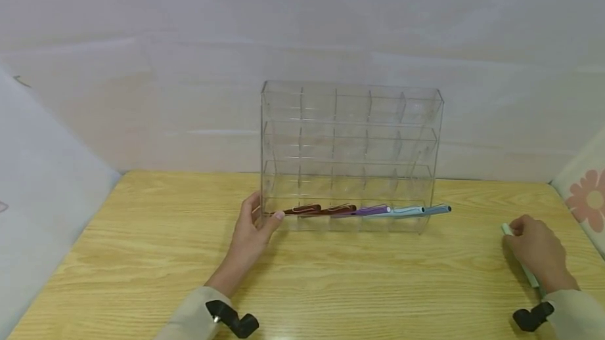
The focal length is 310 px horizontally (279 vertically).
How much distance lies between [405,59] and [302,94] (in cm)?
18.5

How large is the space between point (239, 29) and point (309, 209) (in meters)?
0.333

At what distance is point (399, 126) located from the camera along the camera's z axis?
586 mm

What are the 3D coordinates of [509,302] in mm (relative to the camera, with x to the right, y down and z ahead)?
(352, 251, 503)

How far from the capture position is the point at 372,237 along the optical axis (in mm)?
598

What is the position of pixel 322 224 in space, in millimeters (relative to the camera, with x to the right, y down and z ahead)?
(39, 117, 609)

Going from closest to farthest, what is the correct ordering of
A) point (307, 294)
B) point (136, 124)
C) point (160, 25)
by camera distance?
1. point (160, 25)
2. point (307, 294)
3. point (136, 124)

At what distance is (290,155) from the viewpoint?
654 mm

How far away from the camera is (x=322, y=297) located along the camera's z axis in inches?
20.70

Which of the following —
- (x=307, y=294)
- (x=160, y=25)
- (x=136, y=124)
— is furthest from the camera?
(x=136, y=124)

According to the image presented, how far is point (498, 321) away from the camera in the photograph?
0.482 meters

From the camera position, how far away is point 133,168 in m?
0.720

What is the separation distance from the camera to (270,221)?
548 mm

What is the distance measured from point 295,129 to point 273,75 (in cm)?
12.5

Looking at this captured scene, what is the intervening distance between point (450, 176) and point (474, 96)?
224 millimetres

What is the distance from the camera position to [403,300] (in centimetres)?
51.2

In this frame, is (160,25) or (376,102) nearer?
(160,25)

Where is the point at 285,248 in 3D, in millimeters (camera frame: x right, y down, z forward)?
(-29, 158, 588)

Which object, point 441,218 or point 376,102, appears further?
point 441,218

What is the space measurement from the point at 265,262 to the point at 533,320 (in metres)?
0.432

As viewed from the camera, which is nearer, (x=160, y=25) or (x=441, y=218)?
(x=160, y=25)

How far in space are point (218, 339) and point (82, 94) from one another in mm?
461

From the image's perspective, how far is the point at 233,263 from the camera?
0.499 m
